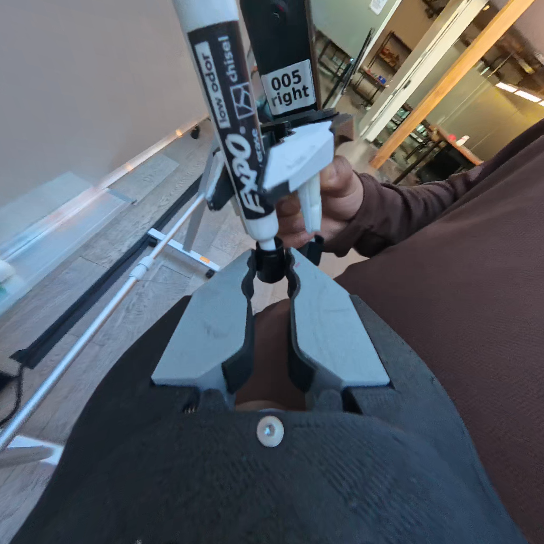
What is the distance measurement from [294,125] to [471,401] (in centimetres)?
20.7

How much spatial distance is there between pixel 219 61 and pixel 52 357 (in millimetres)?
1199

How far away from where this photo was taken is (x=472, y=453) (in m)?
0.051

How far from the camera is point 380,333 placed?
0.078 metres

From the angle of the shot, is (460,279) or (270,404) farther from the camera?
(270,404)

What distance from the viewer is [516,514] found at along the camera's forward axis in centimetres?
10.1

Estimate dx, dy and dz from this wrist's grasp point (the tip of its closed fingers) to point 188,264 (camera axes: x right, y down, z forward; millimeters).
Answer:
(-492, -28, 1199)

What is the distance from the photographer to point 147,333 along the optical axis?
0.078m

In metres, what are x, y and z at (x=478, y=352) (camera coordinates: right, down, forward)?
(0.125, 0.049, 0.138)

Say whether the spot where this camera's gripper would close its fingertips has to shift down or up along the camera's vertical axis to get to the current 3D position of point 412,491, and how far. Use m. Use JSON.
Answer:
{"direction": "down", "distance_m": 0.055}

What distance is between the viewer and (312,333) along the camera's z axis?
0.078 m

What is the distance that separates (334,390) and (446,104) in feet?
20.950

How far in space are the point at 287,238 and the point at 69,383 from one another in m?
1.095

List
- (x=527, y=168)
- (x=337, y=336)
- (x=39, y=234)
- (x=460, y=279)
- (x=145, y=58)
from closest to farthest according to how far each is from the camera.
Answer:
(x=337, y=336) → (x=460, y=279) → (x=527, y=168) → (x=39, y=234) → (x=145, y=58)

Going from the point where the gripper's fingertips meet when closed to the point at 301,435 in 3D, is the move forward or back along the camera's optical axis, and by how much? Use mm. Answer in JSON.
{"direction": "back", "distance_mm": 103}

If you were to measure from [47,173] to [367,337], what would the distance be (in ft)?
1.063

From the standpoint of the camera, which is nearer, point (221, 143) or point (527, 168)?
point (221, 143)

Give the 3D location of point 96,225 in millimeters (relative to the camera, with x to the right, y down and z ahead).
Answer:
(-221, -58, 287)

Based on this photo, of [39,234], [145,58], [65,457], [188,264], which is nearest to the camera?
[65,457]

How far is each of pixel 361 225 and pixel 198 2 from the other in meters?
0.216

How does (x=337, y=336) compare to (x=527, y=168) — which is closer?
(x=337, y=336)

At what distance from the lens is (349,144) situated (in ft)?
14.451

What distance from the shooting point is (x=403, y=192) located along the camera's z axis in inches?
10.73

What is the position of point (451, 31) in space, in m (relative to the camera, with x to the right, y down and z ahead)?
(2.966, -3.973, 3.772)

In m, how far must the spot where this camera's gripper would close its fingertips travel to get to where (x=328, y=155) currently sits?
0.064

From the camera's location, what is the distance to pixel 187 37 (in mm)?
71

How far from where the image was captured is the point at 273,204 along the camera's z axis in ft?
0.347
